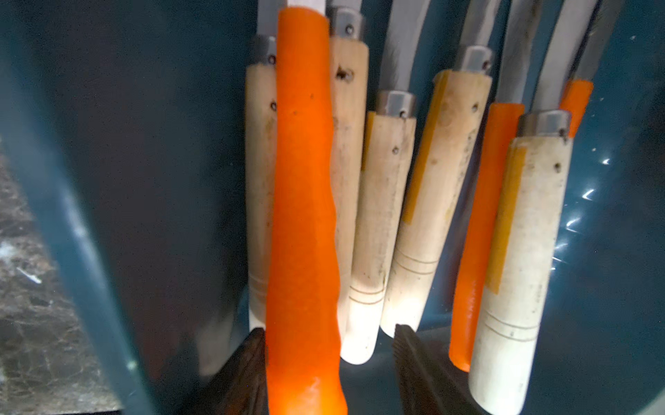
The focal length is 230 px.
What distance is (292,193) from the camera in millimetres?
72

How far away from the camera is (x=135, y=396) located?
0.160ft

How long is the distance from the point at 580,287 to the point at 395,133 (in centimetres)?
17.8

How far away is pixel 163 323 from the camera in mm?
54

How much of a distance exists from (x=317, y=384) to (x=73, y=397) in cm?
16.1

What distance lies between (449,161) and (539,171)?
3.4cm

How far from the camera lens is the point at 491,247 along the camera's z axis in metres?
0.111

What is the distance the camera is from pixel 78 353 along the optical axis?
0.407 ft

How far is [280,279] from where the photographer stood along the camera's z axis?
7.4 centimetres

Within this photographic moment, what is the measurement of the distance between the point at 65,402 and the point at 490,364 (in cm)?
23.3

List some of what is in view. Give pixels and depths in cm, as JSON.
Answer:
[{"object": "orange-handled sickle", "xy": [306, 216], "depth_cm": 7.2}]

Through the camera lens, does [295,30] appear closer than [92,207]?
No

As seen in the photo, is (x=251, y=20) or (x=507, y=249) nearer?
(x=251, y=20)

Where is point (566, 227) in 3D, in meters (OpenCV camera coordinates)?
(0.161, 0.013, 0.160)

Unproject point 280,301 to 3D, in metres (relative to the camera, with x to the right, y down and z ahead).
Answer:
(-0.016, 0.028, 0.074)

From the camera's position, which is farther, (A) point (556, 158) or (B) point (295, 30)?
(A) point (556, 158)

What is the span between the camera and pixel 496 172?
111 mm

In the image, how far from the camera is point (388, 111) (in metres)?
0.090
